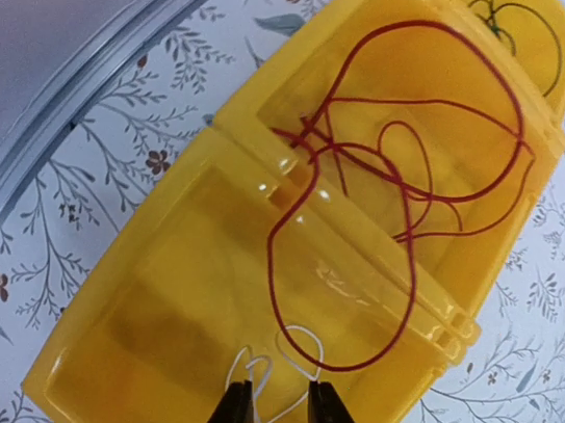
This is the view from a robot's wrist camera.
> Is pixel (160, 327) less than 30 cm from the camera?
yes
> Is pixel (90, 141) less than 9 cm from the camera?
no
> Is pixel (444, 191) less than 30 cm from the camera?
yes
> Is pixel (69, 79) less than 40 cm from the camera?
yes
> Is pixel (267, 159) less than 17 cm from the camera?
yes
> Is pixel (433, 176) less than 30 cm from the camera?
yes
